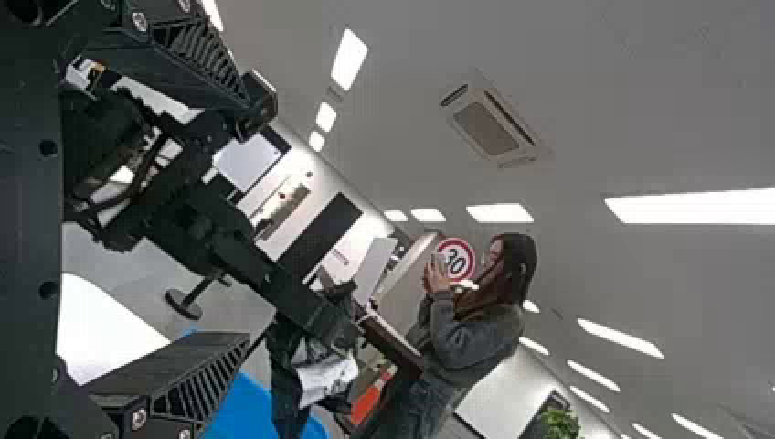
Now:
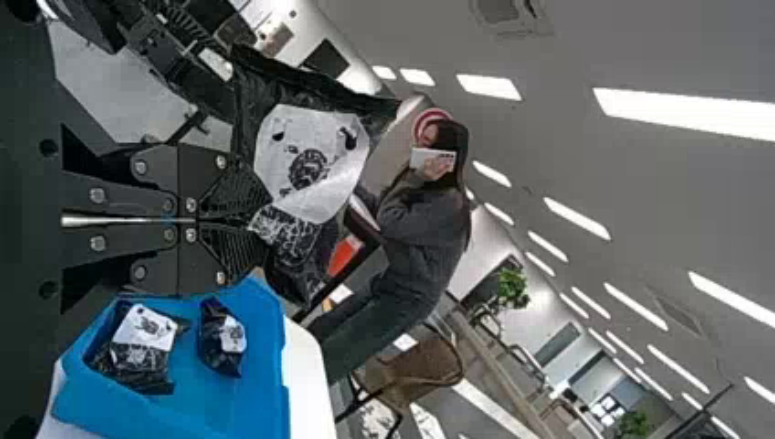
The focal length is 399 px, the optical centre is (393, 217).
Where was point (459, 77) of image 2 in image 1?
[469, 209]
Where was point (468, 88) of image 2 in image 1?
[479, 218]
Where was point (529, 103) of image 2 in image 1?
[540, 224]
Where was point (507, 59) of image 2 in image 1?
[513, 185]
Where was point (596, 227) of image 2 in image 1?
[644, 345]
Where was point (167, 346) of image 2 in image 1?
out of view
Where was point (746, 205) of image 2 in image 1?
out of view
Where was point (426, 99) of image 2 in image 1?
[439, 235]
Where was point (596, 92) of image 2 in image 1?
[608, 202]
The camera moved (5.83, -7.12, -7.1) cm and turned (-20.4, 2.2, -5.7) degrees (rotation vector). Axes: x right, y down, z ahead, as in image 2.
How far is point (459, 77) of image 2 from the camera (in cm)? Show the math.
Same point in image 1: (469, 209)
Lens distortion: small
Corrected for the turn = (469, 209) rotated by (20.4, -2.2, 5.7) degrees = (466, 68)
Shift in y = 68 - 77 = -9 px, too small to triangulate
Depth ≈ 498.3 cm
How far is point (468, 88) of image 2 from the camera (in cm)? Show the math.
Same point in image 1: (479, 218)
Lens distortion: small
Corrected for the turn = (479, 218) rotated by (20.4, -2.2, 5.7) degrees = (475, 79)
Shift in y = 79 - 88 = -9 px, too small to triangulate
Depth ≈ 502.9 cm
